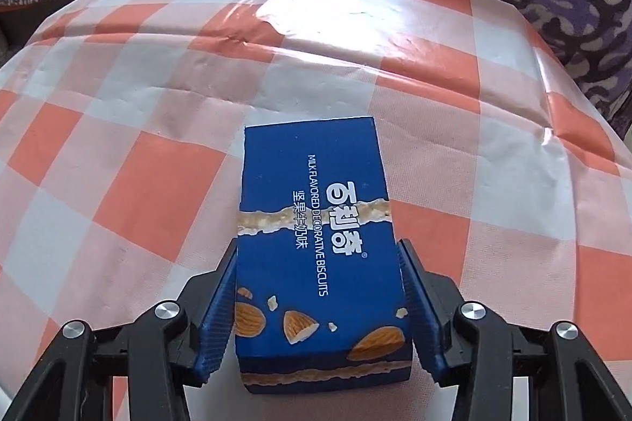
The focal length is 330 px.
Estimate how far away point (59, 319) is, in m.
0.11
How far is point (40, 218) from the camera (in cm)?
13.4
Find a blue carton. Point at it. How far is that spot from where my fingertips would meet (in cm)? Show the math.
Where the fingertips would meet: at (325, 257), depth ~ 12.9 cm
Blue carton: at (321, 306), depth ~ 9.6 cm
Forward = object depth - fingertip depth = 9.6 - 12.9 = -3.3 cm
Right of the fingertips ~ -0.2 cm
Down from the fingertips ~ 0.7 cm
Distance = sqrt(forward**2 + right**2 + down**2) = sqrt((-3.3)**2 + (-0.2)**2 + 0.7**2) = 3.4 cm
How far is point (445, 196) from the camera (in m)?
0.14
